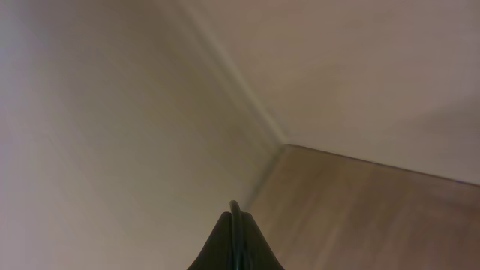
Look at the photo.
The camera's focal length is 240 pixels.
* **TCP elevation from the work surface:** 36 cm
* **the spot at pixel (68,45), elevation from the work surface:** 44 cm
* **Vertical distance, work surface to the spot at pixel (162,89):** 31 cm
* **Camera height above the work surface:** 44 cm
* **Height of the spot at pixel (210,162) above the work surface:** 15 cm
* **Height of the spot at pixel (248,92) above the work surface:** 18 cm
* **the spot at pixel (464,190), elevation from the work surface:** 0 cm
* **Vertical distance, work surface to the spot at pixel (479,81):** 21 cm
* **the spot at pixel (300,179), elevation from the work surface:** 0 cm
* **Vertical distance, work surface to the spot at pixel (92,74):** 40 cm
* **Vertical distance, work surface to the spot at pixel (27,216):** 33 cm
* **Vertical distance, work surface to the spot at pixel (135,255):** 16 cm
